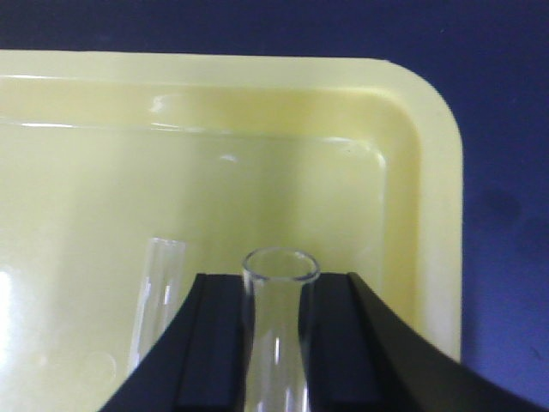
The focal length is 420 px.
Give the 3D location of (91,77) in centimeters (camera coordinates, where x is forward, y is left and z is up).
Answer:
(18.2, 7.8, 5.0)

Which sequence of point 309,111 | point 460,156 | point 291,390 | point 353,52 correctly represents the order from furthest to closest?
1. point 353,52
2. point 309,111
3. point 460,156
4. point 291,390

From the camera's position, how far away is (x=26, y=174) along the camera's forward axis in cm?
21.3

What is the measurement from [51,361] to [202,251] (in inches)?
3.28

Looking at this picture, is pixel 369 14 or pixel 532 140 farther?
pixel 369 14

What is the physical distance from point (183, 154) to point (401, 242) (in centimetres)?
10.6

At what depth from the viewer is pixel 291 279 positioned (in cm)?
11.1

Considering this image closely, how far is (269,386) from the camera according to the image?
10.5 centimetres

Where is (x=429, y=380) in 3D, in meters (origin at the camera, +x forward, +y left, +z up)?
(0.070, -0.025, -0.030)

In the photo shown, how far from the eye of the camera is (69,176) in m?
0.208

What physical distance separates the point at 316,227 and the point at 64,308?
0.395ft

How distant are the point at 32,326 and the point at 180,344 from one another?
150 millimetres

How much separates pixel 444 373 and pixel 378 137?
4.76 inches

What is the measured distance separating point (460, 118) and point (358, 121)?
46mm

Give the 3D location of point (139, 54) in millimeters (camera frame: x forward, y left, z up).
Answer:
(180, 57, 60)

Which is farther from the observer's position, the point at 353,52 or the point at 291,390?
the point at 353,52

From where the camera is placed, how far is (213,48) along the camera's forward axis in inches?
8.32

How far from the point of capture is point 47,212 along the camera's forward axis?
0.207 meters

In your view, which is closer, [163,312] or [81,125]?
[163,312]

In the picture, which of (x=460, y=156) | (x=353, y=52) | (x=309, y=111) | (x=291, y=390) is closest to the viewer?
(x=291, y=390)

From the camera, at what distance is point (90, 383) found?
7.31 inches

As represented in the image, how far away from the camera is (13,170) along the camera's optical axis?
214 millimetres

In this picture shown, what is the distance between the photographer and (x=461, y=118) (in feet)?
0.604
